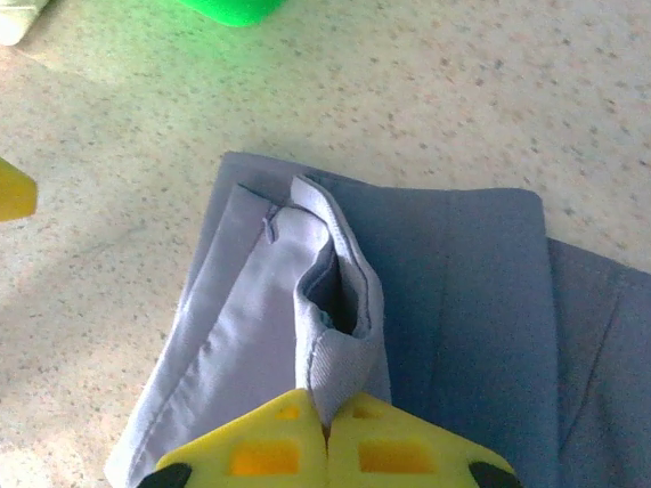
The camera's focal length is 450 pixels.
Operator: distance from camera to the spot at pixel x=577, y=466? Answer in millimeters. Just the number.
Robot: 170
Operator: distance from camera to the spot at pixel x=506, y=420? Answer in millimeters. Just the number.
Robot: 177
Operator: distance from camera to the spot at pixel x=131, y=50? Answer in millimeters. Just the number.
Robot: 337
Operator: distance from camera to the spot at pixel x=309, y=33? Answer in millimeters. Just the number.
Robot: 268
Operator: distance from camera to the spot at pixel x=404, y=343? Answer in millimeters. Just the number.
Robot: 199
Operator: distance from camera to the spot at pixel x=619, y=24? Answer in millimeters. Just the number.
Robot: 197
